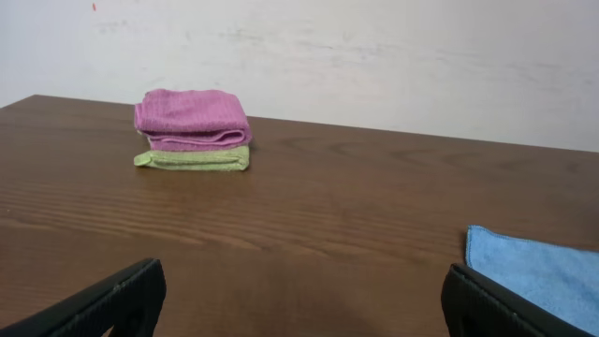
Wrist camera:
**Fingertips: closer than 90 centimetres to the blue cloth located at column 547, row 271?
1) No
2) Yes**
2) Yes

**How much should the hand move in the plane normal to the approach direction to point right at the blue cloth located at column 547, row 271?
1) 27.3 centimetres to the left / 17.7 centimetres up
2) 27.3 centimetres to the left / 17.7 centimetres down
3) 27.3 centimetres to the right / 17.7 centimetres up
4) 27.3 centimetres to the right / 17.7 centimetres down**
4) 27.3 centimetres to the right / 17.7 centimetres down

